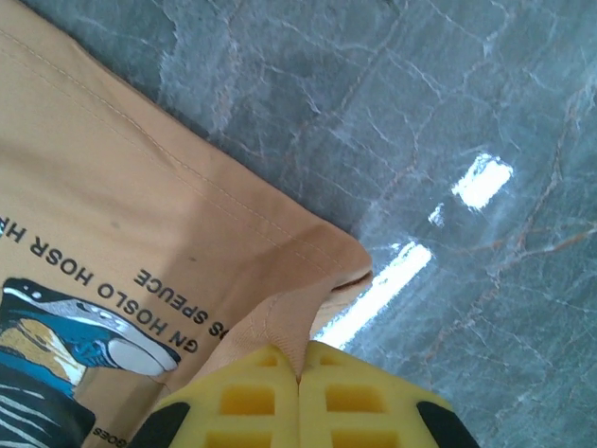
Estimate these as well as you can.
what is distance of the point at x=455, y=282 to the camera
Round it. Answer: Somewhere near 16 cm.
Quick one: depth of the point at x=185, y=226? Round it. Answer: Approximately 15 cm.
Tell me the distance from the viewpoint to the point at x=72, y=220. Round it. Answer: I'd say 15 cm.
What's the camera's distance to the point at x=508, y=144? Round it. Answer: Looks like 14 cm.
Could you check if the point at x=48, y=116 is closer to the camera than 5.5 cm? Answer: no
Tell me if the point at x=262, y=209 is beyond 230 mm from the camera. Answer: no
